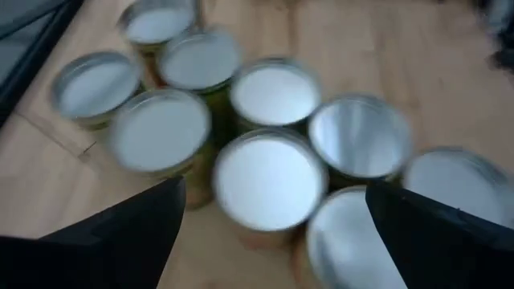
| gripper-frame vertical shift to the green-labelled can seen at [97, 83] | up 1.3 inches |
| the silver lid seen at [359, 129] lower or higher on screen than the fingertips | higher |
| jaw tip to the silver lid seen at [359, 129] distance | 3.7 inches |
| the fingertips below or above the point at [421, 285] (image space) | above |
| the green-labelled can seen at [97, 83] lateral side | left |
